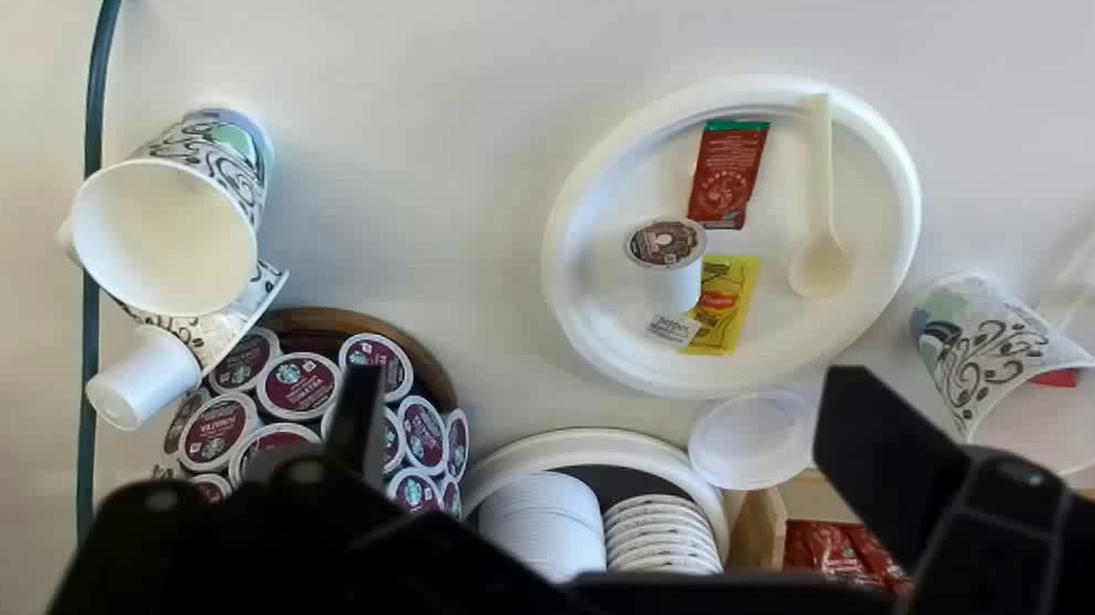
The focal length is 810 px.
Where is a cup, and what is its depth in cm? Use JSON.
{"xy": [664, 245], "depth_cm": 48.0}
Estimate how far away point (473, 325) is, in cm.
55.2
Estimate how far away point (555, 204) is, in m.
0.49
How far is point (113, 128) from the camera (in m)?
0.48
